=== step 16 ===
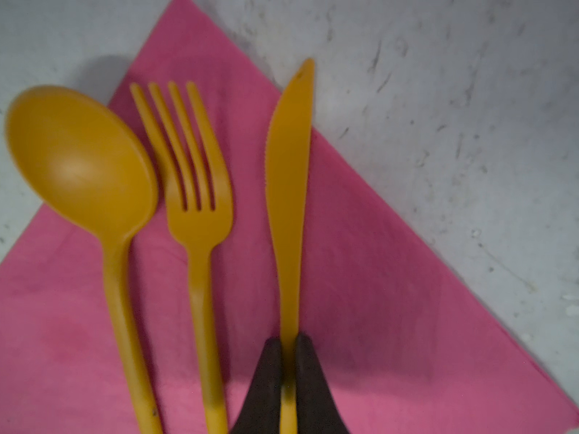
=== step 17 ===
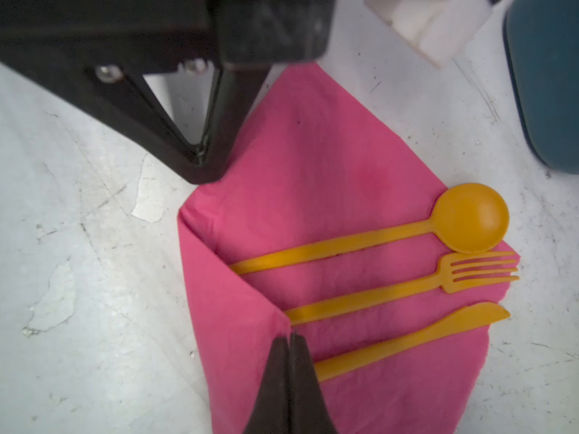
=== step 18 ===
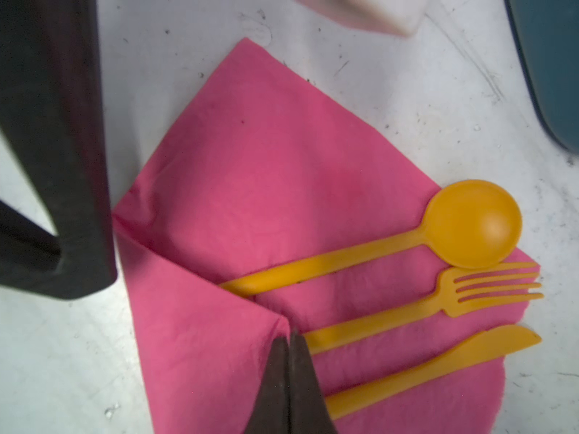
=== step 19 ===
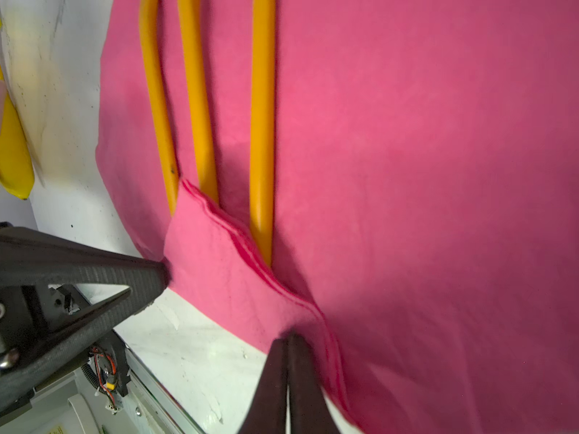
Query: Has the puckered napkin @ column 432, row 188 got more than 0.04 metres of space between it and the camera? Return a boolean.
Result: true
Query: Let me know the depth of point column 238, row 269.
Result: approx. 0.094 metres
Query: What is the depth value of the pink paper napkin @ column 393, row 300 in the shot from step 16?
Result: approx. 0.089 metres
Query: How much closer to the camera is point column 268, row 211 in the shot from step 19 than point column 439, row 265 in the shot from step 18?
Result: 0.045 metres
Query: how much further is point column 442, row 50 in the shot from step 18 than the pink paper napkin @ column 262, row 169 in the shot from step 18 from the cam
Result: approx. 0.031 metres
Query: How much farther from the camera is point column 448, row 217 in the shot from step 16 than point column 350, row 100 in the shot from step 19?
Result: 0.023 metres
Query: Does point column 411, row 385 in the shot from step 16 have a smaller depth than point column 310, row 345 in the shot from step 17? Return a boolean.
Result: true
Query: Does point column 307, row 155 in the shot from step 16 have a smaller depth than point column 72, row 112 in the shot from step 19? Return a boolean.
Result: true
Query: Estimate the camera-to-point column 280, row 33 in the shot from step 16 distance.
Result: approx. 0.073 metres
